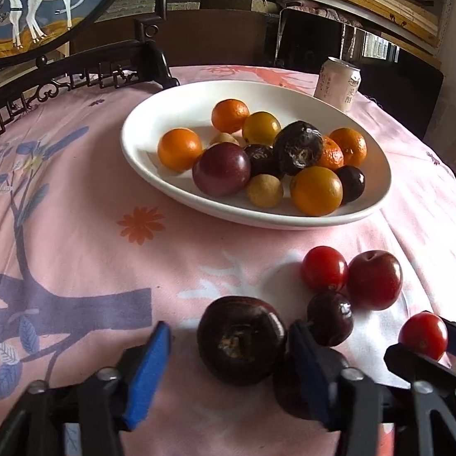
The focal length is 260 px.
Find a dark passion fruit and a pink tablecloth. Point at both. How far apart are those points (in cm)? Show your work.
Dark passion fruit: at (241, 340), depth ≈ 10.9 cm
Pink tablecloth: at (63, 254), depth ≈ 15.0 cm
Offset across the image ≈ 12.7 cm
Depth offset = 15.0 − 10.9 = 4.1 cm
Total distance = √(offset across the image² + depth offset²) = √(12.7² + 4.1²) = 13.3 cm
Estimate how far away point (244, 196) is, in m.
0.178
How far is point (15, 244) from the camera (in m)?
0.152
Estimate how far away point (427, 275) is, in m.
0.169
